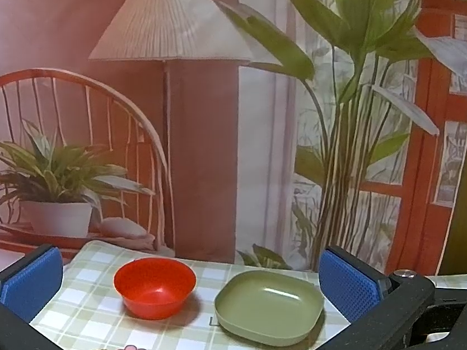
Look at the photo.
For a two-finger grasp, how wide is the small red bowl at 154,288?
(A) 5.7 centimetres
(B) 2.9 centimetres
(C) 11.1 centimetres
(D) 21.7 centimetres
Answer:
C
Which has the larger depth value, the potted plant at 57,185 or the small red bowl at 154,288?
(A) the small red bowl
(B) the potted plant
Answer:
B
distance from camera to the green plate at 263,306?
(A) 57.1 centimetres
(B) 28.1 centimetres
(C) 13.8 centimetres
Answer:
A
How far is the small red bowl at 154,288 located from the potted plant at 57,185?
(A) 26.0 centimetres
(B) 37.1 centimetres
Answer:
A
